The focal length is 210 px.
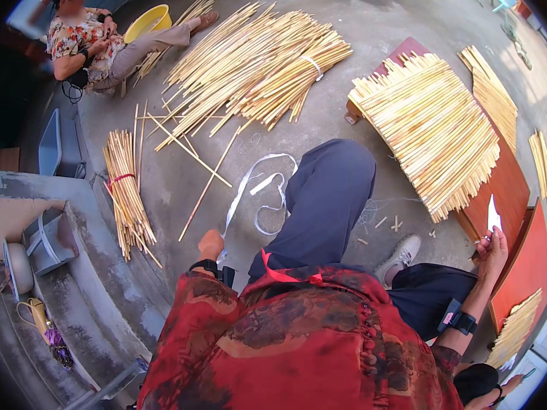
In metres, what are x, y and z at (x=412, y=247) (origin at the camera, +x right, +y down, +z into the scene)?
(0.498, 0.154, 0.625)

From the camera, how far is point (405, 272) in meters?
0.507

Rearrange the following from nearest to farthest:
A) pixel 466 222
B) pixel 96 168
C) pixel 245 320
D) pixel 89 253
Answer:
pixel 245 320
pixel 466 222
pixel 89 253
pixel 96 168

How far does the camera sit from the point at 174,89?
2.650ft

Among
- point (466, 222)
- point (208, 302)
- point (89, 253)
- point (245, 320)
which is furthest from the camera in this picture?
point (89, 253)

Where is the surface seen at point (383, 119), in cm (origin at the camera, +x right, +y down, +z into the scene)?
(30.4, -23.7, 49.2)

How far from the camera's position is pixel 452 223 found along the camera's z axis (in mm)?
635

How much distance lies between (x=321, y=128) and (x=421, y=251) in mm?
621

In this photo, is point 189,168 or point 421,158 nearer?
point 421,158

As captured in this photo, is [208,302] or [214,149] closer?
[208,302]

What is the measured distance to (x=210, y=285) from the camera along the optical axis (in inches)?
12.80

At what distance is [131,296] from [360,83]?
117.6 cm

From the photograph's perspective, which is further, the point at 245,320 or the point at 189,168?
the point at 189,168

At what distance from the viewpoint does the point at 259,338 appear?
0.620 feet

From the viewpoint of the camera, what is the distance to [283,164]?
29.45 inches

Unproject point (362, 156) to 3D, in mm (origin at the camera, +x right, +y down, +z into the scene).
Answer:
(146, -79, 319)

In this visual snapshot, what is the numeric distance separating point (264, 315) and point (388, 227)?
2.111ft

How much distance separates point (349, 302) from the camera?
24.9 centimetres

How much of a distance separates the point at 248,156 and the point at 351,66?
59.1cm

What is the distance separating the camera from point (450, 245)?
628 millimetres

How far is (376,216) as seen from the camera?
2.288ft

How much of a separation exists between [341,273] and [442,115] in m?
0.585

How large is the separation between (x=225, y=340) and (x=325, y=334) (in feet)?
0.345
